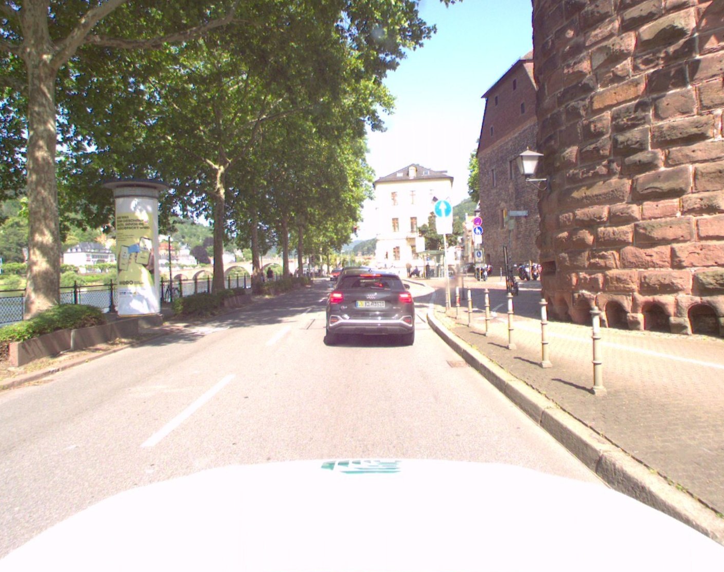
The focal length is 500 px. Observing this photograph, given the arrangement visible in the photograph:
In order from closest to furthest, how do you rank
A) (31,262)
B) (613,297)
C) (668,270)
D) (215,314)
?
1. (668,270)
2. (613,297)
3. (31,262)
4. (215,314)

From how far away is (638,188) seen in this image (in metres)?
8.94

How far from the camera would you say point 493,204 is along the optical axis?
55.5m

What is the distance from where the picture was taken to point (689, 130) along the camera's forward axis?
834 cm

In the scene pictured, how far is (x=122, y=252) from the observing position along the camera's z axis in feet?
47.4

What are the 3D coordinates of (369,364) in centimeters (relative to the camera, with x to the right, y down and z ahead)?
(11, 124, 809)

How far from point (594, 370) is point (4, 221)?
58.5 ft

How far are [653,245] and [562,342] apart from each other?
2.51m

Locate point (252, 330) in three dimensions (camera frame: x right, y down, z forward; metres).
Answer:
(-2.85, 1.13, 12.95)

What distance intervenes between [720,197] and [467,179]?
240 ft

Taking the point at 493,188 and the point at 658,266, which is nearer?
the point at 658,266

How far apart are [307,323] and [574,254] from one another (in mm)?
6949

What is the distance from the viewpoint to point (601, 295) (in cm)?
978

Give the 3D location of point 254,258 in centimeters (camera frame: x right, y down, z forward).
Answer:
(-698, -176, 3210)

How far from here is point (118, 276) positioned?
14.6 m

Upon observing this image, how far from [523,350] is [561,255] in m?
3.67

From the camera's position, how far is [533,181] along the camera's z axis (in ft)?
36.7

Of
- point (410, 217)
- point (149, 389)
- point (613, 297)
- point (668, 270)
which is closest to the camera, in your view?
point (149, 389)

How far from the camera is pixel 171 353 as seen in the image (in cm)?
1002

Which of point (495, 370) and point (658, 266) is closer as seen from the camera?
point (495, 370)

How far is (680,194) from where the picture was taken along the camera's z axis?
337 inches

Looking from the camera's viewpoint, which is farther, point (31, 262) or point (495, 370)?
point (31, 262)

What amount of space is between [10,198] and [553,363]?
59.0ft
